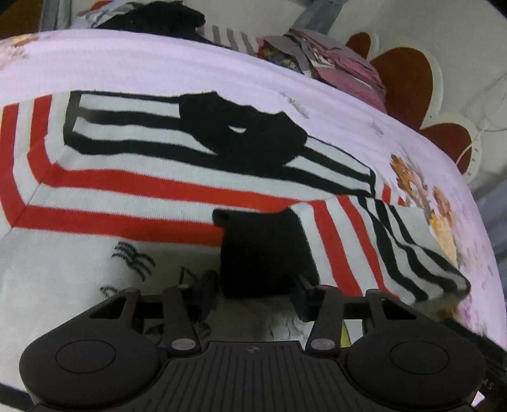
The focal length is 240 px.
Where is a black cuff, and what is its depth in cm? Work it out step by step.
Position in the image: (263, 253)
Endpoints: (262, 213), (272, 296)
Apparent size = √((272 − 262)² + (296 − 213)²) = 84 px
True size ≈ 6.6 cm
Distance = focal length × true size ÷ apparent size = 240 × 6.6 ÷ 84 = 18.9 cm
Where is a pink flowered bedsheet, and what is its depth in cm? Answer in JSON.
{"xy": [158, 63], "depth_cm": 25.3}
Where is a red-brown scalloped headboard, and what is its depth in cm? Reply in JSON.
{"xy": [405, 82], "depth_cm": 98.5}
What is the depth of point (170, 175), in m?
0.180
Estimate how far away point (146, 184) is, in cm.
16.7
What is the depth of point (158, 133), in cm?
19.4
